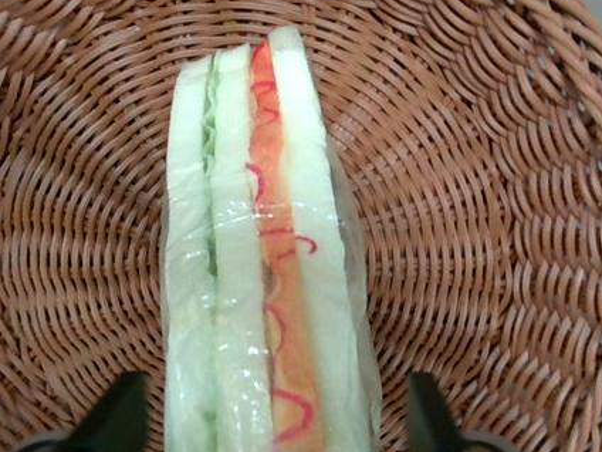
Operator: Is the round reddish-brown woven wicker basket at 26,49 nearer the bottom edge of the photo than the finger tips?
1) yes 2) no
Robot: 2
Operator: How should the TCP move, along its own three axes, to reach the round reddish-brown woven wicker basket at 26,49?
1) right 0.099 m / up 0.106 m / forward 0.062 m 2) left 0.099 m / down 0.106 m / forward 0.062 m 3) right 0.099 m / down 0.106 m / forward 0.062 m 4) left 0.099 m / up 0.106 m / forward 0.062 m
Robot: 4
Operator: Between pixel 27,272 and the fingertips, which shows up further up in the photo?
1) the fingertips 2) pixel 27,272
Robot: 2
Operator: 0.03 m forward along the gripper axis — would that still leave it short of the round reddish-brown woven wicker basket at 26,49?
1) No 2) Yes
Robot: 2
